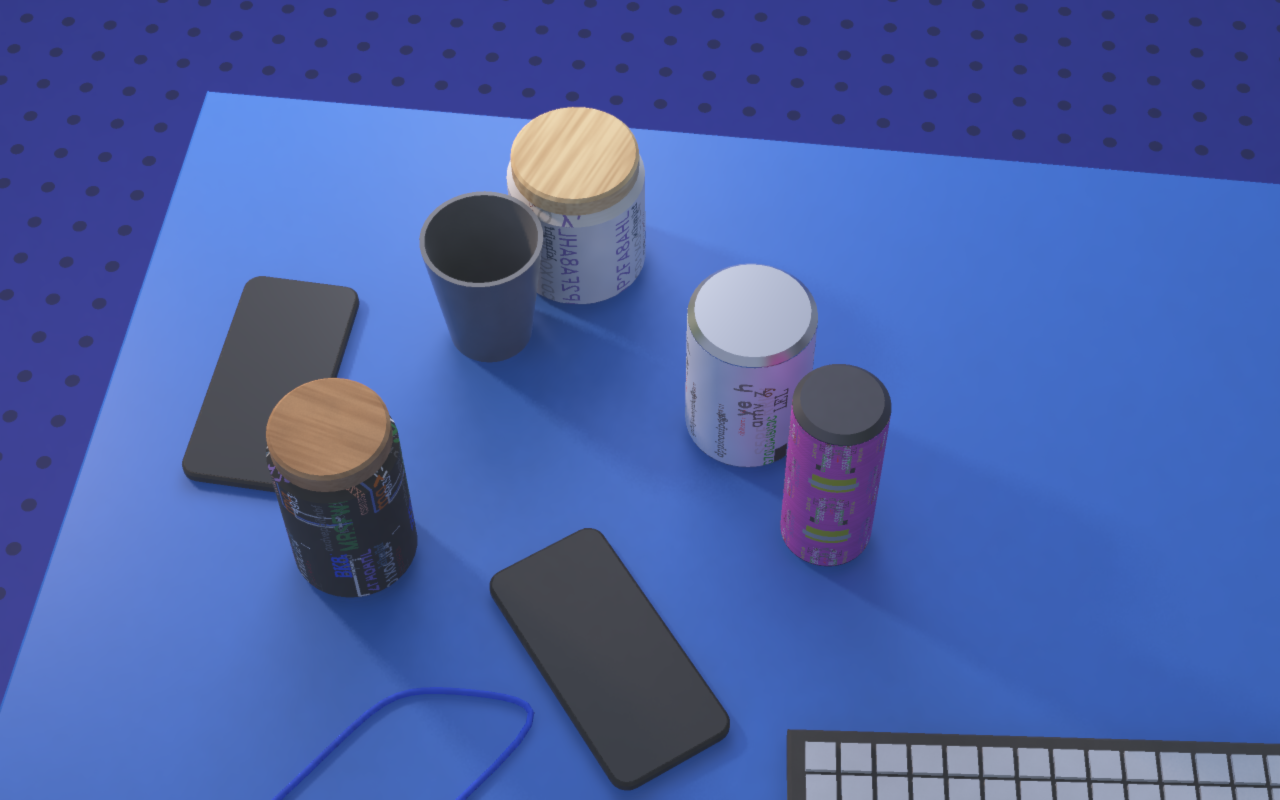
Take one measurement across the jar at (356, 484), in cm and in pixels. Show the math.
Actual size ≈ 7.0 cm
Endpoints: (277, 499), (405, 475)
Size in the image = √((405 - 277)² + (499 - 475)²) = 130 px
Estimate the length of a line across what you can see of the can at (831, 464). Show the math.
Actual size ≈ 5.2 cm
Endpoints: (786, 460), (881, 469)
Size in the image = √((881 - 786)² + (469 - 460)²) = 95 px
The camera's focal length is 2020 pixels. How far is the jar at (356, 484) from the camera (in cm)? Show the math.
Distance from the camera = focal length × actual size / size in the image = 2020 × 7.0 / 130 = 108.8 cm
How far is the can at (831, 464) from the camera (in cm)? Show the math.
Distance from the camera = focal length × actual size / size in the image = 2020 × 5.2 / 95 = 110.6 cm
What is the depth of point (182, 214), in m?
1.327
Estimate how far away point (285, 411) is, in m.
1.082
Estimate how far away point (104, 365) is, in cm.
209.4
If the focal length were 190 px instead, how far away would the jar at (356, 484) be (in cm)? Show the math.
Distance from the camera = focal length × actual size / size in the image = 190 × 7.0 / 130 = 10.2 cm
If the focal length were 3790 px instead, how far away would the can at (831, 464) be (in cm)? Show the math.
Distance from the camera = focal length × actual size / size in the image = 3790 × 5.2 / 95 = 207.5 cm
